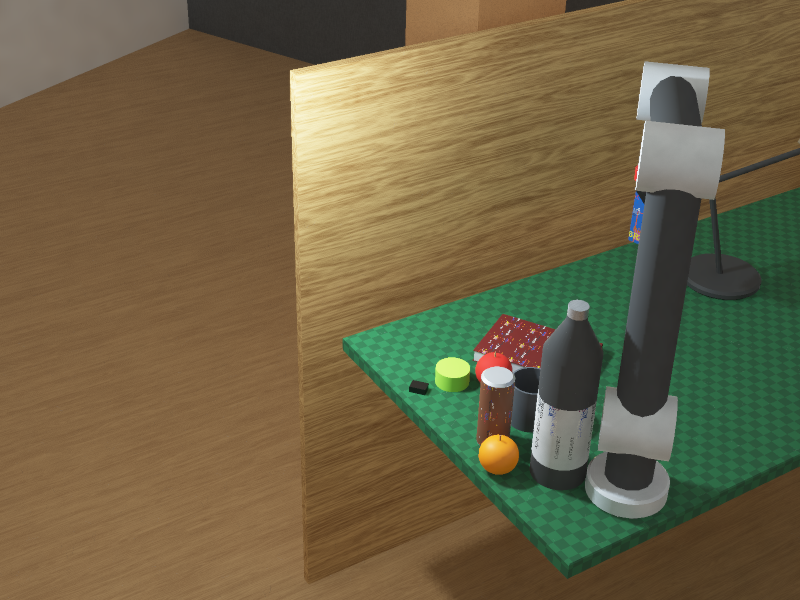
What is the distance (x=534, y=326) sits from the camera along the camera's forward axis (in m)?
2.155

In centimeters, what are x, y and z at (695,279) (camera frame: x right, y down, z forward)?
(57.4, -4.0, 231.2)

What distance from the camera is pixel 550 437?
177.7cm

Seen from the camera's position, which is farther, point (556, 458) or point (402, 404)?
point (402, 404)

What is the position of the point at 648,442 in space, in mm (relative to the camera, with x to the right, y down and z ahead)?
(357, 205, 1708)

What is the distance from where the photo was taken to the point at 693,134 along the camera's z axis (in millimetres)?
1553

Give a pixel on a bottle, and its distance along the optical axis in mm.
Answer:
(566, 401), 1731 mm

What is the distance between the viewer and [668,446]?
67.08 inches

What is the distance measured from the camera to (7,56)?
15.365 ft

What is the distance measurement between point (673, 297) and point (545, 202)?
86.6cm

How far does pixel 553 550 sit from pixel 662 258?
17.82 inches

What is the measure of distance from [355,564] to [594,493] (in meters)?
1.055

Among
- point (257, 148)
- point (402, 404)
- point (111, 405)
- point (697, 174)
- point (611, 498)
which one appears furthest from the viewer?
point (257, 148)

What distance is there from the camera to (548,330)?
2145 mm

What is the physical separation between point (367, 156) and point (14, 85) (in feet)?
10.009

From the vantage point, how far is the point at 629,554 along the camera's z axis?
276.1 cm

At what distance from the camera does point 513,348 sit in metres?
2.096

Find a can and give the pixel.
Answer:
(495, 403)

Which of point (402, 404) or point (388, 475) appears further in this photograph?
point (388, 475)
